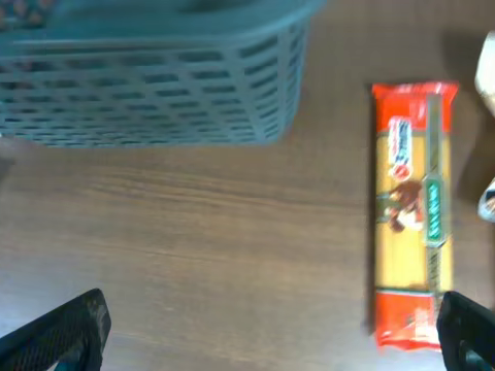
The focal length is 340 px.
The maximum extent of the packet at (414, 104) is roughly 30.1 cm.
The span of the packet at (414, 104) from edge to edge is 7.7 cm.
